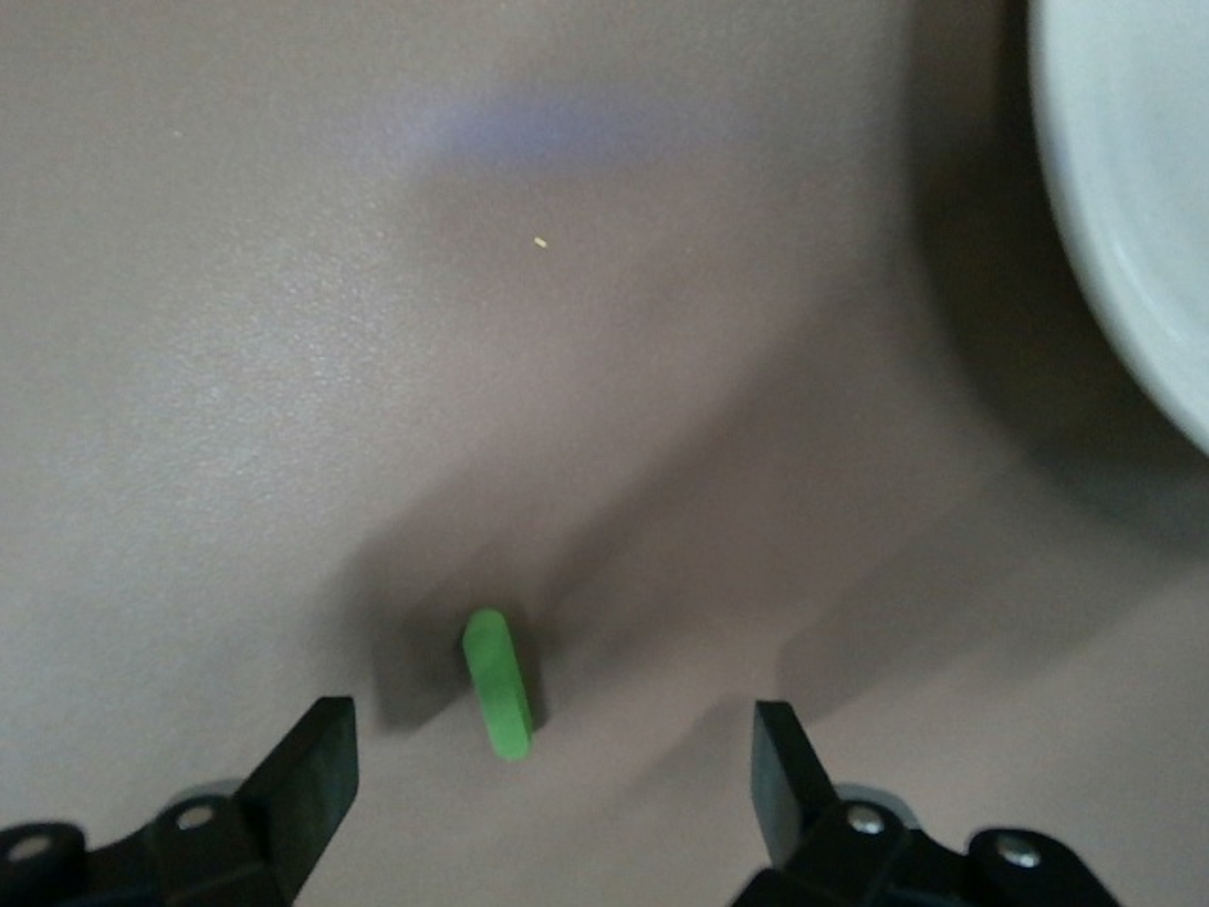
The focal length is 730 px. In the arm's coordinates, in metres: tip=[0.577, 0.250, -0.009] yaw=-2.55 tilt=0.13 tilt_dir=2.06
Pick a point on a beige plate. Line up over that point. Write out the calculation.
Beige plate: pixel (1134, 189)
Going straight down, the gripper lands at: (561, 722)
Offset right in the image ~ 0.101 m
Offset up in the image ~ 0.111 m
Image right, in the arm's axes = (cos(yaw), sin(yaw)) = (cos(-2.55), sin(-2.55)) = (-0.830, -0.558)
Image up, in the arm's axes = (-sin(yaw), cos(yaw)) = (0.558, -0.830)
Move = offset right * image right + offset up * image up = 0.101 * (-0.830, -0.558) + 0.111 * (0.558, -0.830) = (-0.022, -0.148) m
Goal = tip + move = (0.577, 0.250) + (-0.022, -0.148) = (0.555, 0.102) m
Length of the move = sqrt((-0.022)**2 + (-0.148)**2) = 0.150 m
Already lined up (within 0.02 m)? 0.150 >= 0.02, so no
